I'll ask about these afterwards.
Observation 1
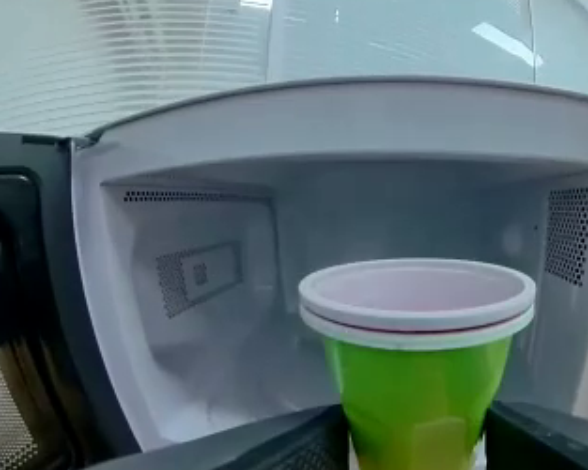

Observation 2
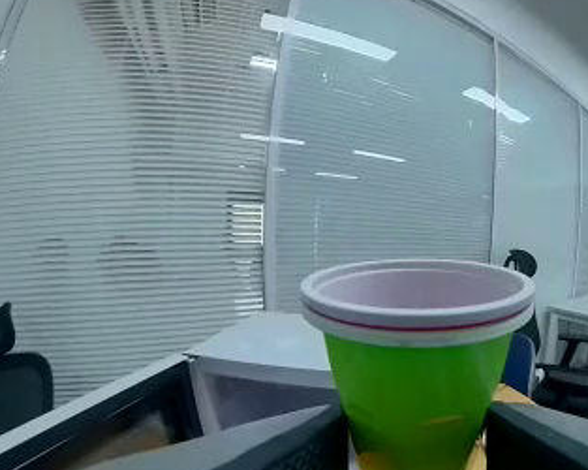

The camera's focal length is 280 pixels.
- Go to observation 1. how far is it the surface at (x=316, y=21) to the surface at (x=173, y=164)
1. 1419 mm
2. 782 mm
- 2
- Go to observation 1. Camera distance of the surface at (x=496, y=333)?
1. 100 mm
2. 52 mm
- 2
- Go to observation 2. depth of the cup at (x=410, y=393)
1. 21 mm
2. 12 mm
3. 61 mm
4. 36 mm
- 3
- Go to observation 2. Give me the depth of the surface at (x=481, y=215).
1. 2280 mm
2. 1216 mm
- 2
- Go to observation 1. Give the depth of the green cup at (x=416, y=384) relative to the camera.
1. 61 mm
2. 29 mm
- 1
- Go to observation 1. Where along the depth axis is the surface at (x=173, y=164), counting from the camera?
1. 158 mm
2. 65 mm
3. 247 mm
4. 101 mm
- 1
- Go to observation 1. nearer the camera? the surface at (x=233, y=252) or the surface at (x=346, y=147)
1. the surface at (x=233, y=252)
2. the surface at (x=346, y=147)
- 2
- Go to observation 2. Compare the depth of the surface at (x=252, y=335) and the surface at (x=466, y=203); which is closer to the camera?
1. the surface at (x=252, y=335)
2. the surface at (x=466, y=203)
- 1
